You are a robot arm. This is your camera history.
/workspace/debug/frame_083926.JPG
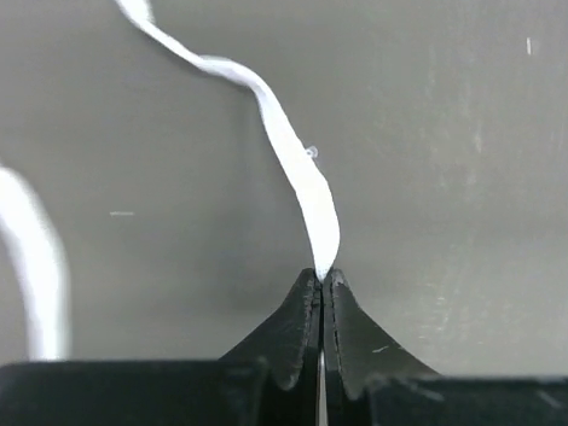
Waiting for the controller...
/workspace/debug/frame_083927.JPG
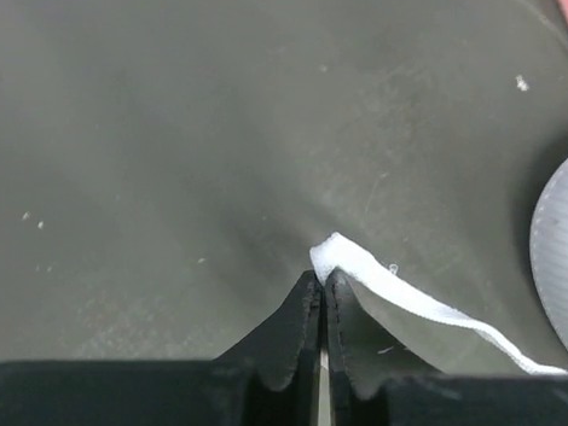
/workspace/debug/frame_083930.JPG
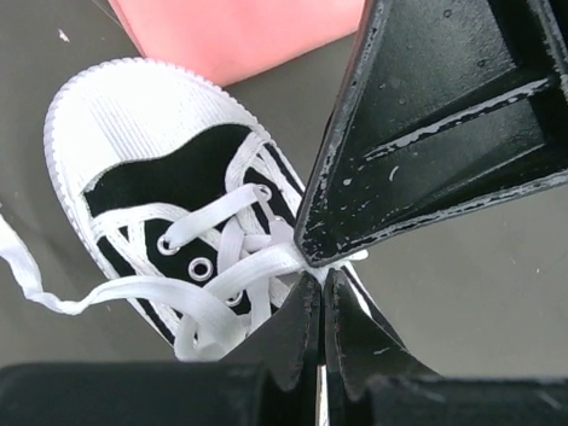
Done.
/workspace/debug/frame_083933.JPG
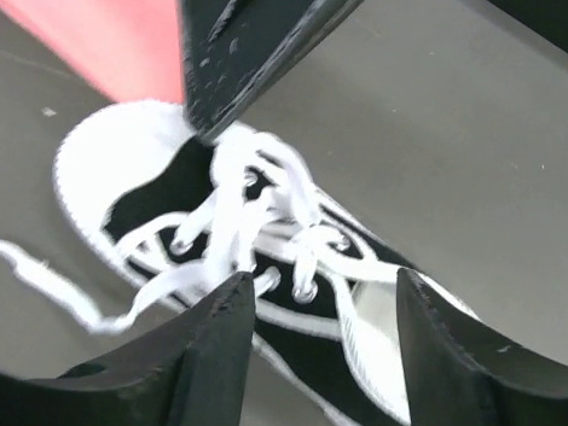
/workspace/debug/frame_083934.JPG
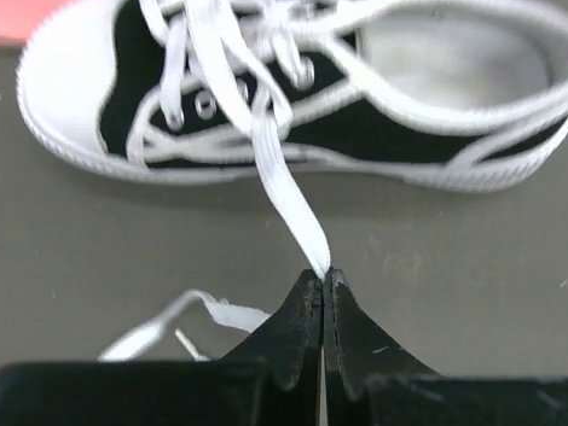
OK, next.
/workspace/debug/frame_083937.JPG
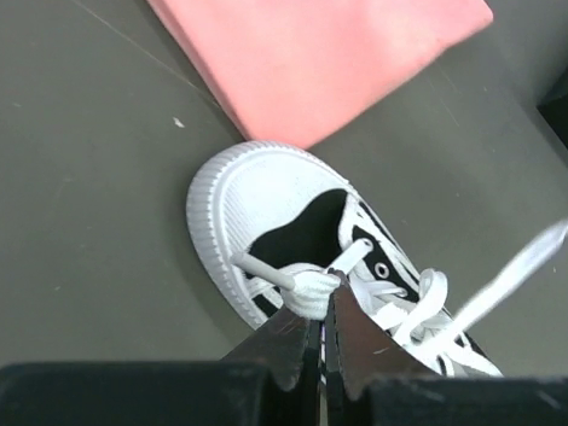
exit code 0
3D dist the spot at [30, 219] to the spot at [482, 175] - 301 millimeters
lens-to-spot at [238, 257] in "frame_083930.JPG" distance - 173 millimeters
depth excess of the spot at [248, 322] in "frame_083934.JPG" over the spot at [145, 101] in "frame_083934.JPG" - 40 millimeters
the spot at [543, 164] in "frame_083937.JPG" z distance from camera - 383 millimeters
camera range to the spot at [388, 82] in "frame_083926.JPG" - 155 millimeters
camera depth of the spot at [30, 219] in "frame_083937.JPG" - 235 millimeters
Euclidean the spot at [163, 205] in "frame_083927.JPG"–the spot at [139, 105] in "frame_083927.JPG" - 34 millimeters
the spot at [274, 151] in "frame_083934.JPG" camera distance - 157 millimeters
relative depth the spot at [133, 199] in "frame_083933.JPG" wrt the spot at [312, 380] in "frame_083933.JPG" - 32 millimeters
